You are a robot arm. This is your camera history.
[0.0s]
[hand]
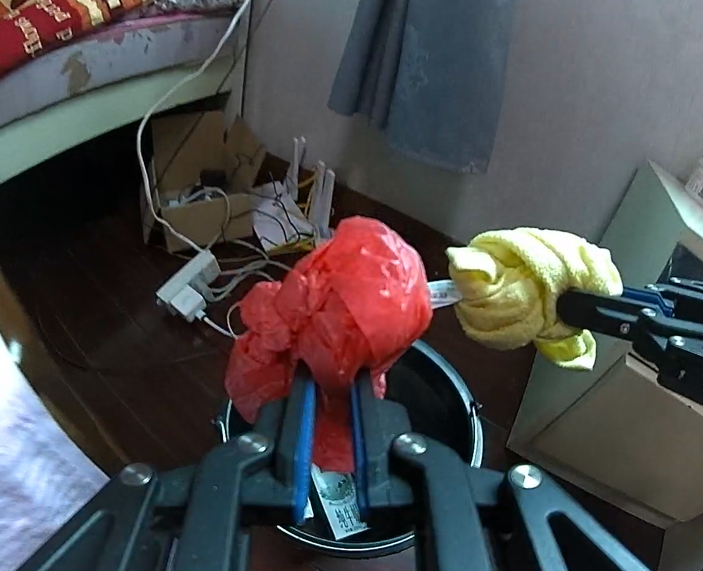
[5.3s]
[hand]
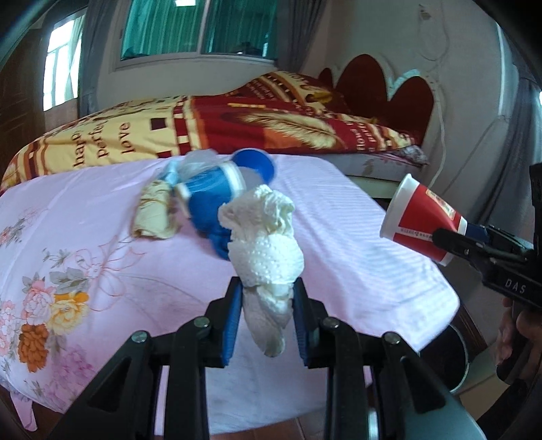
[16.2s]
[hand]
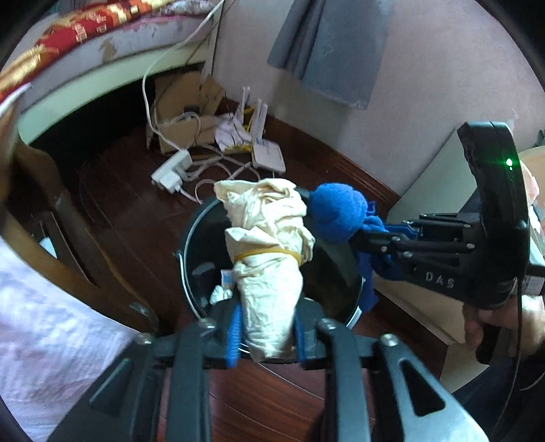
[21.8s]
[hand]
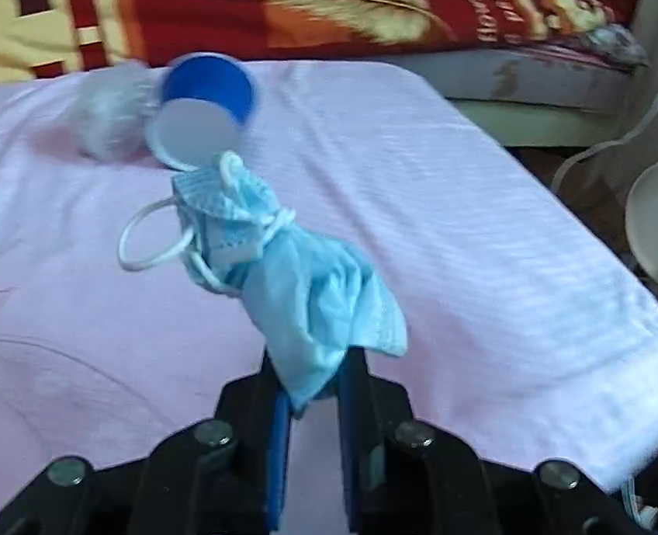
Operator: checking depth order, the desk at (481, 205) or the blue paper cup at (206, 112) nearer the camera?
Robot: blue paper cup
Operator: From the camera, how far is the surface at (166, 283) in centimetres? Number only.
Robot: 25.8
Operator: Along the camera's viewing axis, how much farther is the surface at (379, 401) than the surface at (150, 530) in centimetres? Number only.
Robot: 3.4
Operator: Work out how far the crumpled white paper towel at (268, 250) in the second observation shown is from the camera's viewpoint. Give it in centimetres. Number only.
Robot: 10.6
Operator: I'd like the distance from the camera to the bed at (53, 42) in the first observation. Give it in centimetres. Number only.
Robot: 37.2
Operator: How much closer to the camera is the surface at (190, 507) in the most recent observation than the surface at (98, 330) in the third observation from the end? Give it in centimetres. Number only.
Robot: 7.5
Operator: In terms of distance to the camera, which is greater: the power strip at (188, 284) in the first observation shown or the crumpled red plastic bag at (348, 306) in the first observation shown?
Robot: power strip
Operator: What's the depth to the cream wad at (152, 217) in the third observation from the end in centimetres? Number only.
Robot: 23.9
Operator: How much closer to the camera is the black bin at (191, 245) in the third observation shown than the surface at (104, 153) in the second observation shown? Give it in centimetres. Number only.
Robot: 17.6
